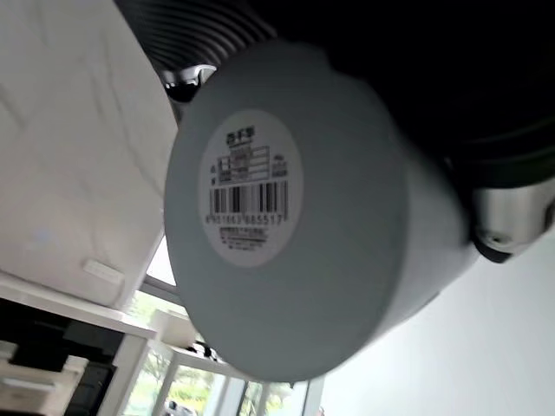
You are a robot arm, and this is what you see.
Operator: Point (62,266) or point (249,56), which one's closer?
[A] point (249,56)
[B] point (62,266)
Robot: A
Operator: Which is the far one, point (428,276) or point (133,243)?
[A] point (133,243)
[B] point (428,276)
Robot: A
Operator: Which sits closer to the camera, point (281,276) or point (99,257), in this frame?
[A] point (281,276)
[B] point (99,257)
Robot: A
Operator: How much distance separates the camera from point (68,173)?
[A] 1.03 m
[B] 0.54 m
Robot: A
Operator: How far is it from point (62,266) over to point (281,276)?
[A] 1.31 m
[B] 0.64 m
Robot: A
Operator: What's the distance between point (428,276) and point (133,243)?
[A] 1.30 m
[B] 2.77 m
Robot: A
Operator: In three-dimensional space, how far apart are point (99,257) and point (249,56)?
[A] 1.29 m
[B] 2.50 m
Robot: A
